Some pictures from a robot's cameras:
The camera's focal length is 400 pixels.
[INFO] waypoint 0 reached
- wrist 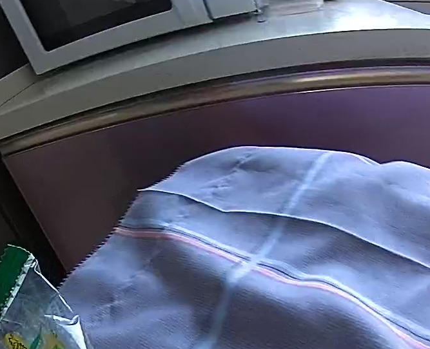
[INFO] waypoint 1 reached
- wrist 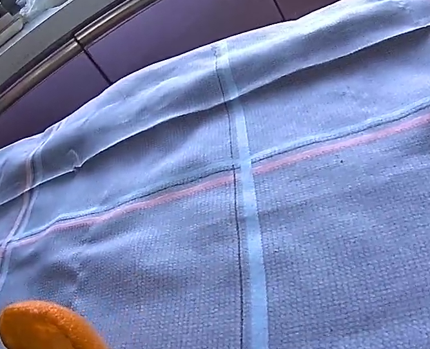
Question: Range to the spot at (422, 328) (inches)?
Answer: Maybe 4.1 inches.

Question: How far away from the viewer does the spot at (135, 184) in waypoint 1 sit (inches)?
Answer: Roughly 8.8 inches from the viewpoint.

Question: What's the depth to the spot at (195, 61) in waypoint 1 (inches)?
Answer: It's roughly 11.5 inches from the lens.

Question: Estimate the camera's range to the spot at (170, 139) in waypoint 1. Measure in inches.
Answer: 9.6 inches.

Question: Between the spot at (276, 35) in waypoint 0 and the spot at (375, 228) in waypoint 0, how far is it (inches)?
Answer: Roughly 13.1 inches.

